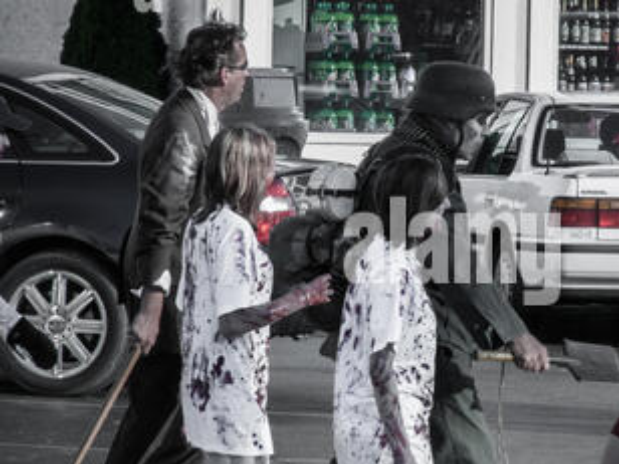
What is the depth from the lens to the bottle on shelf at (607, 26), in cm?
2167.2
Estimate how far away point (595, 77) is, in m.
21.781
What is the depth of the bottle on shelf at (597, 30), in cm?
2171.9
